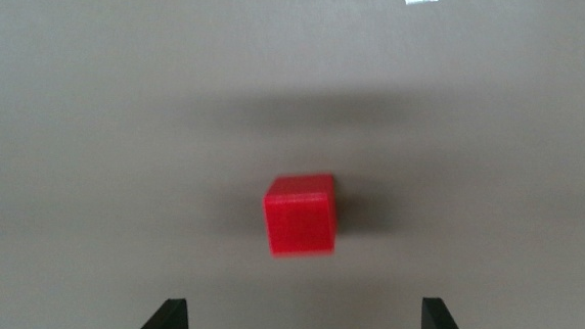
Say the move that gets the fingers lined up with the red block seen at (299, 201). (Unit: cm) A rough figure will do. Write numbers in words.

left one centimetre, then up two centimetres

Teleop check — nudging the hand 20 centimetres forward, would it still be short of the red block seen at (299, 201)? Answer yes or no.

no

